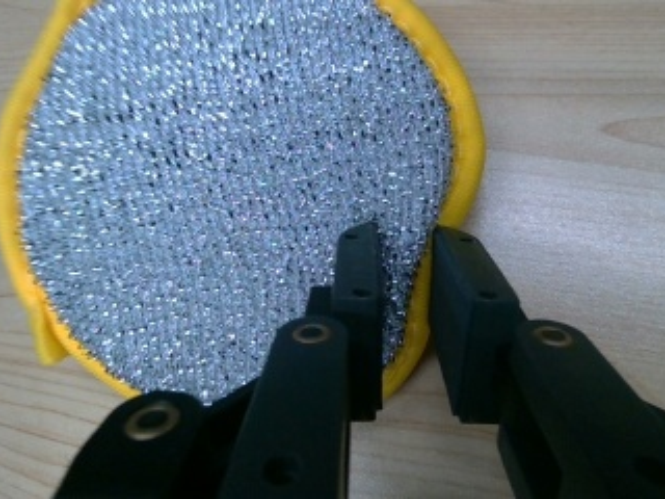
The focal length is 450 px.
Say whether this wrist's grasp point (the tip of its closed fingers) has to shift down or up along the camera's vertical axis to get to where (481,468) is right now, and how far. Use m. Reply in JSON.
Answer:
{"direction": "down", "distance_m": 0.046}

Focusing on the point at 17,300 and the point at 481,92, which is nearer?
the point at 481,92

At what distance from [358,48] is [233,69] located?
33mm

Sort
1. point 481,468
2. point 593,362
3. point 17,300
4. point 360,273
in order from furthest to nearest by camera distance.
point 17,300 → point 481,468 → point 360,273 → point 593,362

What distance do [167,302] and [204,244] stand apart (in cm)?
1.7

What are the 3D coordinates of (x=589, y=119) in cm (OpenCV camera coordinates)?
(7.0, -3.5, 11.7)

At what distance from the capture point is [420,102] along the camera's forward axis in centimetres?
10.1

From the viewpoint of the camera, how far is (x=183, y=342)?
0.367ft

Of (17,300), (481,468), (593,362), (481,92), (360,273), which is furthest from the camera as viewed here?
(17,300)

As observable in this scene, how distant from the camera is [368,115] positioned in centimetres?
10.4

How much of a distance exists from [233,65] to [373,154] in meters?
0.045

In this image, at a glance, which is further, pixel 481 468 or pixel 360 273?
pixel 481 468

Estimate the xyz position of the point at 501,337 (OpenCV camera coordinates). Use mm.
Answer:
(27, 14, 71)

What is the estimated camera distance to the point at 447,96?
0.104m

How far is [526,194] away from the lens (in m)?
0.118

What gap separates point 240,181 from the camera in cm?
11.5

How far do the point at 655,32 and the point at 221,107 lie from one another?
0.119 metres

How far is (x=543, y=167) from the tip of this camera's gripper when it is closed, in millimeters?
49

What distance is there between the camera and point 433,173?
99 mm

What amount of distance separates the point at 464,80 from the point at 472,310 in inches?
2.42

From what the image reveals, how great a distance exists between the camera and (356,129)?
0.345 ft

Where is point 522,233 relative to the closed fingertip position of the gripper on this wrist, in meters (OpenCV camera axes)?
(0.033, -0.011, 0.004)

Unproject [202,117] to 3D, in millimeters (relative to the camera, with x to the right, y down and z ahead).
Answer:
(-34, -34, 120)

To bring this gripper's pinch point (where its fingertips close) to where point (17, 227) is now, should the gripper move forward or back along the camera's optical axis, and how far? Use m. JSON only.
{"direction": "forward", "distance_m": 0.026}

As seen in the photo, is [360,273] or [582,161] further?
[582,161]

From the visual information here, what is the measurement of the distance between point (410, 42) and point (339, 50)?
17mm

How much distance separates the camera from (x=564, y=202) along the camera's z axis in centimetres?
11.4
